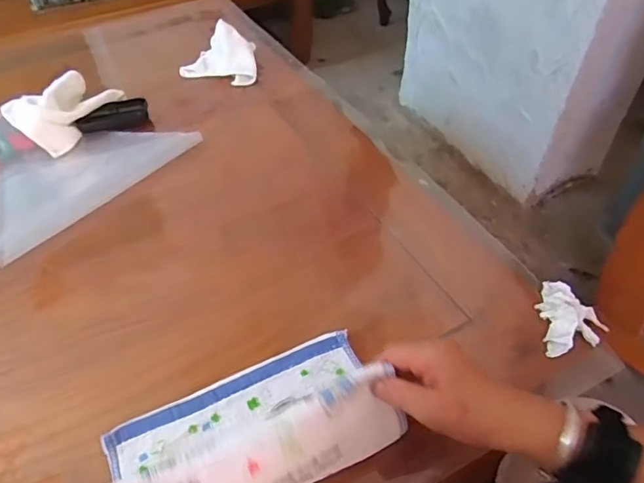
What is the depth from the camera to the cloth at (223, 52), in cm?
86.8
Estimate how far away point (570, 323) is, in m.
0.52
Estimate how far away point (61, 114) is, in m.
0.74
